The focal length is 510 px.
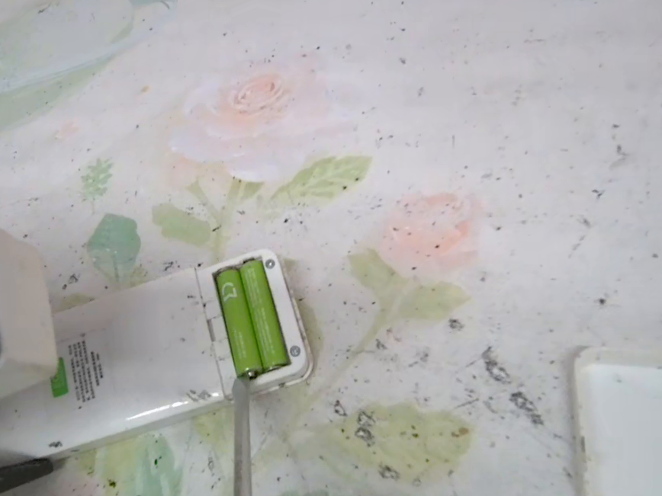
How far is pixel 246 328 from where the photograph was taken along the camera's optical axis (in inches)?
7.58

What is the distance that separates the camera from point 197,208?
0.276 meters

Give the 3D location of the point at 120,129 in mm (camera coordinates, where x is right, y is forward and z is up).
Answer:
(-141, 336, 73)

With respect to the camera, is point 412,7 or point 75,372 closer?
point 75,372

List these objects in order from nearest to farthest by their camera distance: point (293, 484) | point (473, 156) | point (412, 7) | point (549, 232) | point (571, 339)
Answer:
point (293, 484)
point (571, 339)
point (549, 232)
point (473, 156)
point (412, 7)

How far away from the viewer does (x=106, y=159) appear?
0.318m

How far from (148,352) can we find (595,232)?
0.607 ft

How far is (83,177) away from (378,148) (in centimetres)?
18.0

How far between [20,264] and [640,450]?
186mm

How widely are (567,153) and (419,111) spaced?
0.075 m

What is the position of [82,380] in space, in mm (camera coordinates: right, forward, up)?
(-98, 185, -49)

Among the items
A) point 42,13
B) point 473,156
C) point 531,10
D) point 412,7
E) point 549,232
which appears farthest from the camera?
point 42,13

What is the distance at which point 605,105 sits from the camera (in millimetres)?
278

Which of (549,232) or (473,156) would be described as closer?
(549,232)

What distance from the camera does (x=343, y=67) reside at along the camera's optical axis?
33.5cm

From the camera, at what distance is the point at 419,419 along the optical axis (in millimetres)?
187

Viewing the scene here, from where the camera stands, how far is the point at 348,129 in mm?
297

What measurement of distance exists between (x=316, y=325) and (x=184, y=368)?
6.0cm

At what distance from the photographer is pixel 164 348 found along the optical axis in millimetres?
190

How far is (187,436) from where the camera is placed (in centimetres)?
19.2

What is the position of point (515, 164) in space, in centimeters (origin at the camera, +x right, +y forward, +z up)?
(8.1, 26.2, 3.3)

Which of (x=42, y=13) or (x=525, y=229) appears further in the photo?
(x=42, y=13)

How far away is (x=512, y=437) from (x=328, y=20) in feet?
0.934
